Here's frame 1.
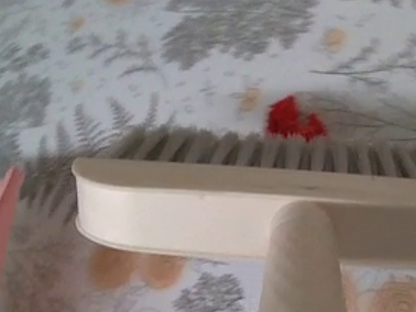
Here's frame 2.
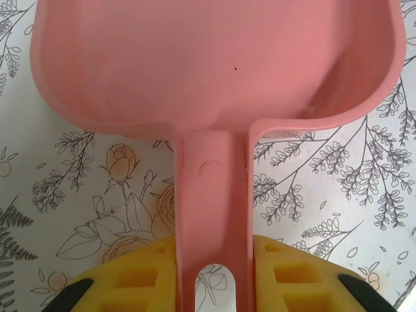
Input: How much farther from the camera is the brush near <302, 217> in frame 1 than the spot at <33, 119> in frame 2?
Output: 0.036 meters.
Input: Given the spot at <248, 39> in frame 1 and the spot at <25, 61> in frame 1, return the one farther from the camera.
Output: The spot at <25, 61> in frame 1.
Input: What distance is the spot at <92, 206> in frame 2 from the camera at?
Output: About 0.132 meters.
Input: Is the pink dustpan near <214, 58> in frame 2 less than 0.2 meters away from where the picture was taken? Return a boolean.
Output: True
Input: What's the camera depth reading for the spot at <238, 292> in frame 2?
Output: About 0.076 meters.
